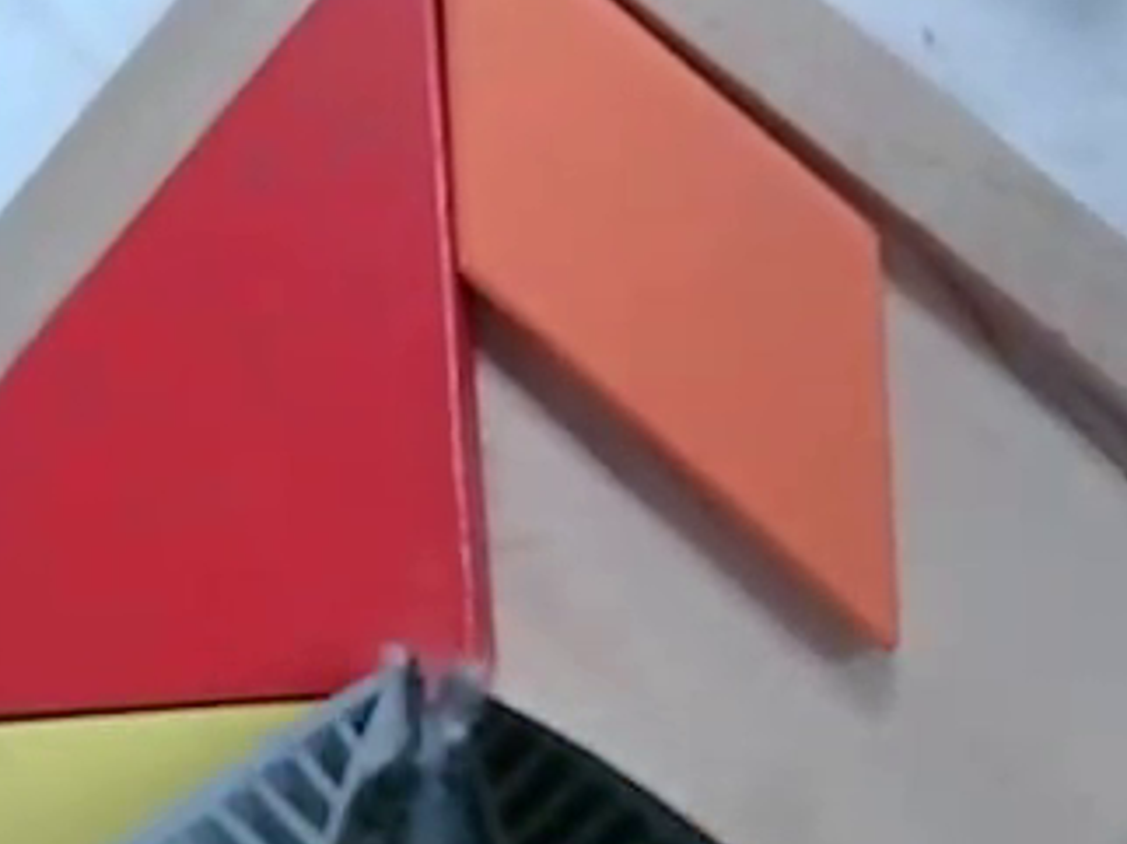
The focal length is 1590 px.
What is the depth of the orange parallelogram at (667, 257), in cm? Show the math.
Actual size ≈ 2.3 cm
Edges: (568, 368), (772, 141)
Size in the image = √((772 − 568)² + (368 − 141)²) = 305 px
Depth = focal length × actual size ÷ size in the image = 1590 × 2.3 ÷ 305 = 12.0 cm
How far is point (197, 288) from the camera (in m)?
0.127
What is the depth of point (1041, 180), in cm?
12.2
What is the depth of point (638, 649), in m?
0.130
